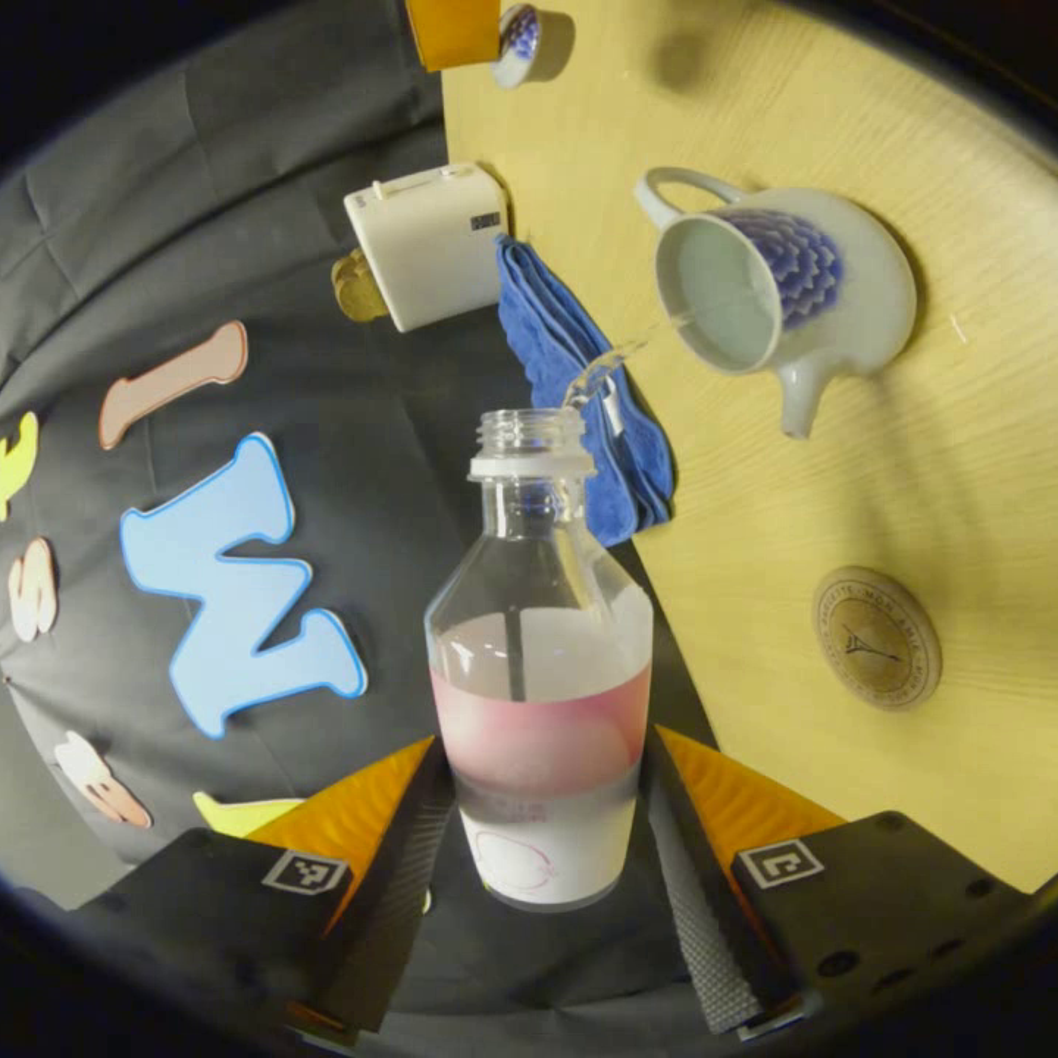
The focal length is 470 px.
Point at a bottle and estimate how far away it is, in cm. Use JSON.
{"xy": [540, 614], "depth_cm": 9.7}
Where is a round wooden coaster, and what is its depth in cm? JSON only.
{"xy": [879, 644], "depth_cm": 19.7}
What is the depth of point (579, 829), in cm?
10.2
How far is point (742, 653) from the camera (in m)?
0.371
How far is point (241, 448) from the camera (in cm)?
49.3
